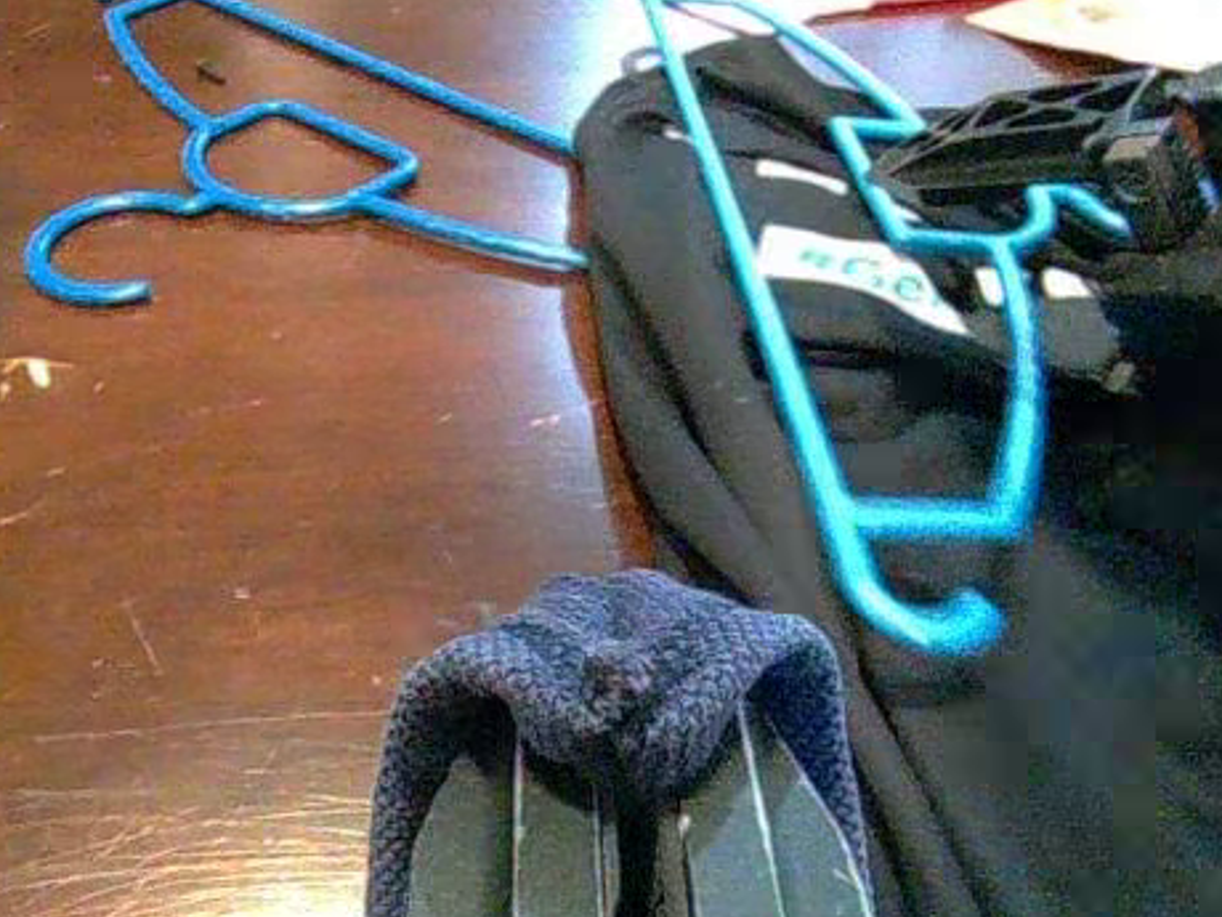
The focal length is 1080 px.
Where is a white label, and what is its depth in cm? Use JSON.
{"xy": [792, 253], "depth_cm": 30.9}
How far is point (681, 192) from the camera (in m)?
0.330
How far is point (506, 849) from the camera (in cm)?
7.4
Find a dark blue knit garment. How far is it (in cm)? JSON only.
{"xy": [620, 673], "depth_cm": 8.0}
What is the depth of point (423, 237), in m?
0.352
